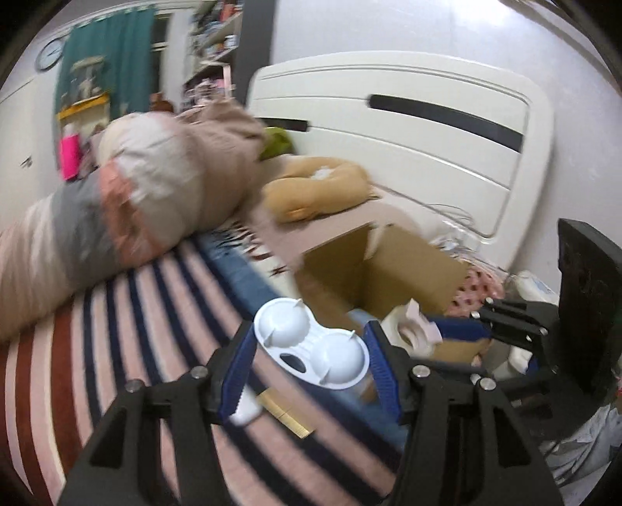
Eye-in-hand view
Estimate the distance between the camera and the spot at pixel 418,415.
Options: 3.9 cm | 5.7 cm | 8.2 cm
5.7 cm
distance from camera to the spot at pixel 282,338?
Options: 22.4 cm | 5.2 cm | 10.8 cm
10.8 cm
How much deeper does the spot at pixel 340,167 sit in the image than the spot at pixel 263,401?
Options: 84.2 cm | 39.1 cm
39.1 cm
What's the camera's distance to the spot at pixel 187,386?
Options: 6.9 cm | 3.7 cm
6.9 cm
What depth would a depth sensor at the camera report for the spot at pixel 407,333?
Options: 28.1 cm | 14.4 cm
14.4 cm
How far is the spot at pixel 209,102 from where the picture was taken?
Options: 76.8 cm | 53.8 cm
53.8 cm
